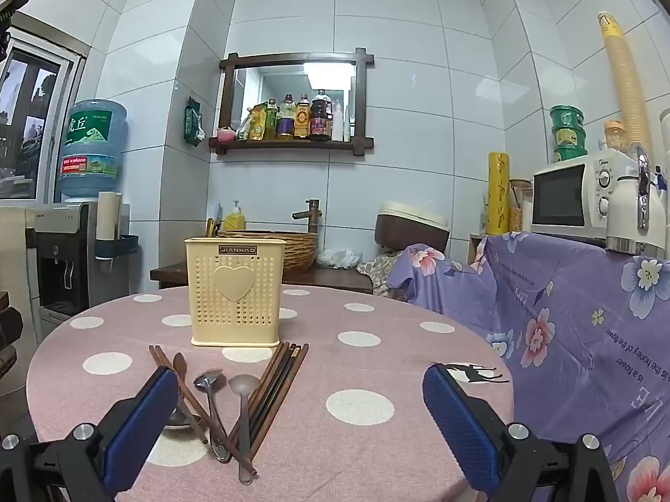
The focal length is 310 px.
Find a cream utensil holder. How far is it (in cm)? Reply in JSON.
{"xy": [234, 274], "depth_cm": 41.3}
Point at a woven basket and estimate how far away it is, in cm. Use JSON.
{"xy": [299, 245], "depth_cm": 103.9}
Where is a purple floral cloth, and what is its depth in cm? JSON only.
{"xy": [544, 290], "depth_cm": 62.1}
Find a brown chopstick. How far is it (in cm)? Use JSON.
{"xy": [305, 348], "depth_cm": 43.2}
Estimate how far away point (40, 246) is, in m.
0.864
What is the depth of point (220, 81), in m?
1.316
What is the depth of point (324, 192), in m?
1.346
